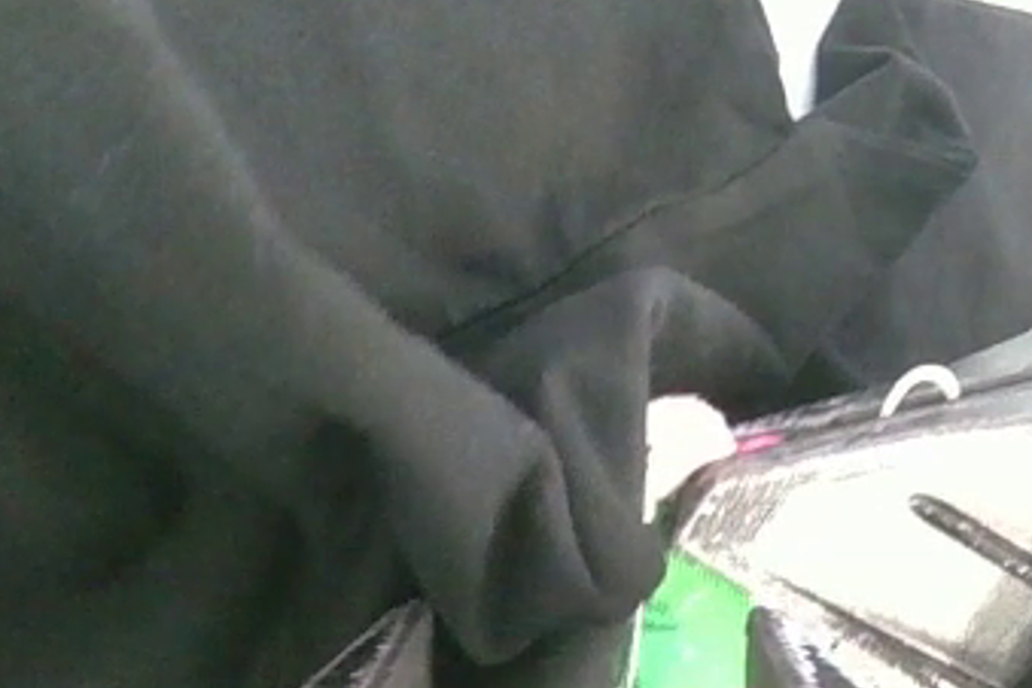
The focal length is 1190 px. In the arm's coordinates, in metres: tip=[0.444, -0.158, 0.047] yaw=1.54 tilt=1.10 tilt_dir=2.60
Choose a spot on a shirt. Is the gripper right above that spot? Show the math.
Shirt: at (516, 537)
Going straight down, the gripper lands at: (584, 639)
Offset right in the picture ≈ -0.013 m
Offset up in the picture ≈ 0.013 m
Picture right, in the arm's axes = (cos(yaw), sin(yaw)) = (cos(1.54), sin(1.54)) = (0.031, 1.000)
Picture up, in the arm's axes = (-sin(yaw), cos(yaw)) = (-1.000, 0.031)
Move = offset right * picture right + offset up * picture up = -0.013 * (0.031, 1.000) + 0.013 * (-1.000, 0.031) = (-0.013, -0.013) m
New position = tip + move = (0.444, -0.158) + (-0.013, -0.013) = (0.431, -0.171) m
Length of the move = sqrt((-0.013)^2 + (-0.013)^2) = 0.018 m
Lined up (within 0.02 m)? 0.018 < 0.02, so yes
